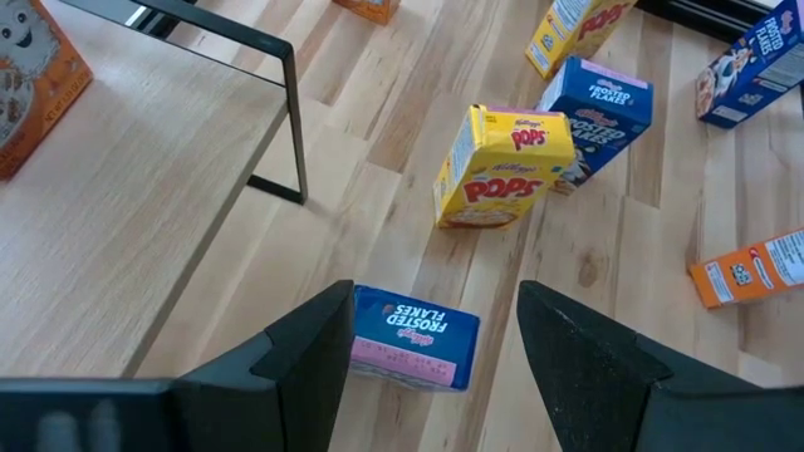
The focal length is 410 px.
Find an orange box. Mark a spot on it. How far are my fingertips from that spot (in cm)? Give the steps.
Where the fingertips would meet: pixel (442, 300), depth ≈ 11.0 cm
Orange box: pixel (751, 274), depth ≈ 34.1 cm
Ahead = object depth − fingertip depth = 34.1 − 11.0 = 23.1 cm
Right of the fingertips ≈ 28.4 cm
Down from the fingertips ≈ 1.9 cm
Distance = √(ahead² + right² + down²) = √(23.1² + 28.4² + 1.9²) = 36.7 cm
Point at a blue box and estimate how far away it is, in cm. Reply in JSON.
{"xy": [604, 99], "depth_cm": 30.3}
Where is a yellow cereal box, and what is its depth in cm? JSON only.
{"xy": [511, 155], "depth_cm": 27.6}
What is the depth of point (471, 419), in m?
0.320
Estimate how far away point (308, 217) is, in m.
0.362
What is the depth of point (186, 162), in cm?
20.6
